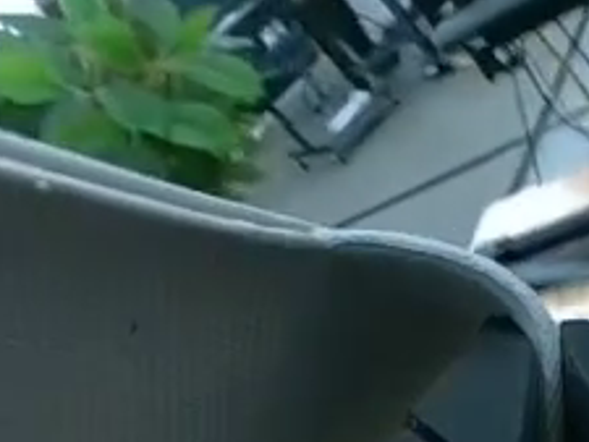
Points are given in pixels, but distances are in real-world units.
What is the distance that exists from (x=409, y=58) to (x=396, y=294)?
4.411 m

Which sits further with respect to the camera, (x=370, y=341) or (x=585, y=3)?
(x=585, y=3)

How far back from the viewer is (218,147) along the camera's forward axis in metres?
0.426

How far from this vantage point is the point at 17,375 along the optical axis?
0.425 ft

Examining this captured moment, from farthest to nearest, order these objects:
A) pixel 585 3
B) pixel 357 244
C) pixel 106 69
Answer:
1. pixel 585 3
2. pixel 106 69
3. pixel 357 244

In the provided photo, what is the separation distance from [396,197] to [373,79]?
1.153m

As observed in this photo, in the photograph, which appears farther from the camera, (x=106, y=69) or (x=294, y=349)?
(x=106, y=69)

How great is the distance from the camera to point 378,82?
4465 mm

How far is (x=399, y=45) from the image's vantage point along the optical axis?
4436mm

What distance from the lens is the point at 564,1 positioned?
2.960ft

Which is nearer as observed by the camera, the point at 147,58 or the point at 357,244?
the point at 357,244

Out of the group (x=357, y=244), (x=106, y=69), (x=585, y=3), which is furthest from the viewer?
(x=585, y=3)

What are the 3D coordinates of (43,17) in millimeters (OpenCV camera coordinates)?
(-116, -97, 431)

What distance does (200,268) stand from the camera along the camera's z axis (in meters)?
0.123

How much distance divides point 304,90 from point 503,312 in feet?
14.711

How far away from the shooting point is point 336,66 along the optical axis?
4451mm

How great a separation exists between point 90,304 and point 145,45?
1.049 ft

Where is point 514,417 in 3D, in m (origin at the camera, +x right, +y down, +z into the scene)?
(0.020, 0.018, 0.074)

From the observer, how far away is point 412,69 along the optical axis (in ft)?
14.394

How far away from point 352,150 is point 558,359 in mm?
4374

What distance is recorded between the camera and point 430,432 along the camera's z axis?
0.072 metres

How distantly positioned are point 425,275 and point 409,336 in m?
0.010

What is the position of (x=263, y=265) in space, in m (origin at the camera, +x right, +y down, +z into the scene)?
(-0.004, 0.006, 0.121)
